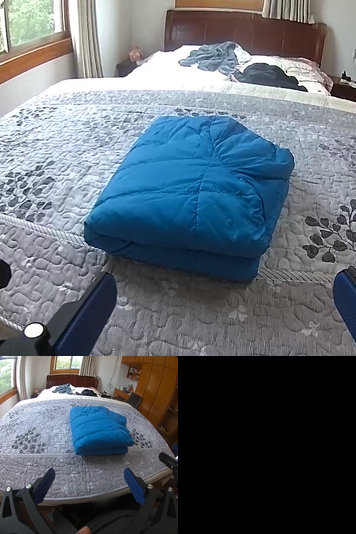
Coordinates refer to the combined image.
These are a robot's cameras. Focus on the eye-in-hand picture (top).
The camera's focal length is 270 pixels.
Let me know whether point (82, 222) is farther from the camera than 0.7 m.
nope

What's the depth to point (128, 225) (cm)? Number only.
30.0

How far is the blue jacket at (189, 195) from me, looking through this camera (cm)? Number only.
30.2

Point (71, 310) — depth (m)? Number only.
0.086

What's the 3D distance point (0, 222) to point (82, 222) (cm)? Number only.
17.5

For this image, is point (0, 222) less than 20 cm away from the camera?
nope

